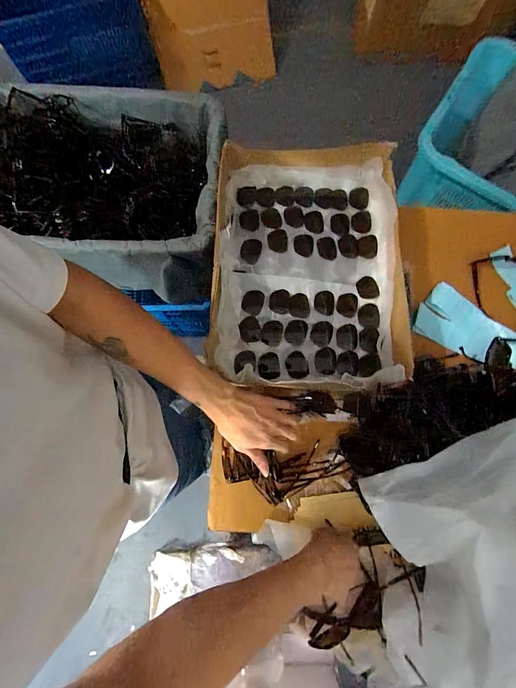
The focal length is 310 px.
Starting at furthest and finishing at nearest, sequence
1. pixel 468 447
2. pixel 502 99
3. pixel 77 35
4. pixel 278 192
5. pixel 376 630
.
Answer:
pixel 77 35, pixel 502 99, pixel 278 192, pixel 376 630, pixel 468 447

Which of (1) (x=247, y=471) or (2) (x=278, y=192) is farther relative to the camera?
(2) (x=278, y=192)

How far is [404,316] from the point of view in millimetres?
574

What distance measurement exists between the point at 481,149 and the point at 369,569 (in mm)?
1209

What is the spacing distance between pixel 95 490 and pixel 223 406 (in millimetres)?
188

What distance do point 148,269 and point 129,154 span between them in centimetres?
34.1

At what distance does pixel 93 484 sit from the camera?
0.30 m

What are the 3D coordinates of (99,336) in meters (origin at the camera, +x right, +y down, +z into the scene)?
(-0.185, -0.008, 0.361)

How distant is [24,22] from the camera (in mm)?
1306

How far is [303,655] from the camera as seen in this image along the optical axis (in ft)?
1.55

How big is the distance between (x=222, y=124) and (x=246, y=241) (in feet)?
1.55

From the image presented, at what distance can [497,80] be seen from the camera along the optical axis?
87.6cm

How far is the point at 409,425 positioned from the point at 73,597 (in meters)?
0.51

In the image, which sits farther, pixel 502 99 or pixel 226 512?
pixel 502 99

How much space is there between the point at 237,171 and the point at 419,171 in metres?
0.54

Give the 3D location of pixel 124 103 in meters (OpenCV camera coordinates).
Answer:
(-0.358, -0.643, 0.826)

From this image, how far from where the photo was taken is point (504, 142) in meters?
0.94

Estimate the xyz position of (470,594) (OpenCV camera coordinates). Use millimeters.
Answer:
(265, 312, 384)

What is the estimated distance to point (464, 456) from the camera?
0.40 m

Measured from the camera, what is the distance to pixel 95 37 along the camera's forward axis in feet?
4.48

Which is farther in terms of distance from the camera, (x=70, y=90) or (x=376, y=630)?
(x=70, y=90)

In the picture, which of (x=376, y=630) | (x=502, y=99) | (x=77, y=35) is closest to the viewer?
(x=376, y=630)

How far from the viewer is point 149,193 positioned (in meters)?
0.84
